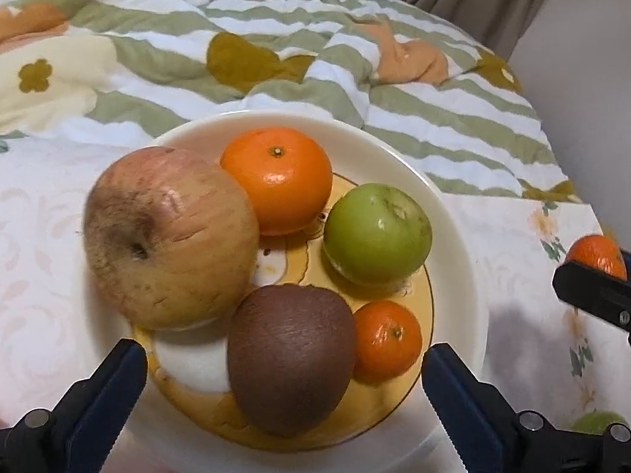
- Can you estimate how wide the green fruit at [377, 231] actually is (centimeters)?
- 5.0 centimeters
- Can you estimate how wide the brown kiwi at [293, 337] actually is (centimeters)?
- 4.9 centimeters
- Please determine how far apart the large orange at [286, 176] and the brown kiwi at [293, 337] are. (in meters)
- 0.073 meters
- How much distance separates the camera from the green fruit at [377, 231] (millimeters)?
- 153 millimeters
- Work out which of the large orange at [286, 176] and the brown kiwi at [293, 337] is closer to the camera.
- the brown kiwi
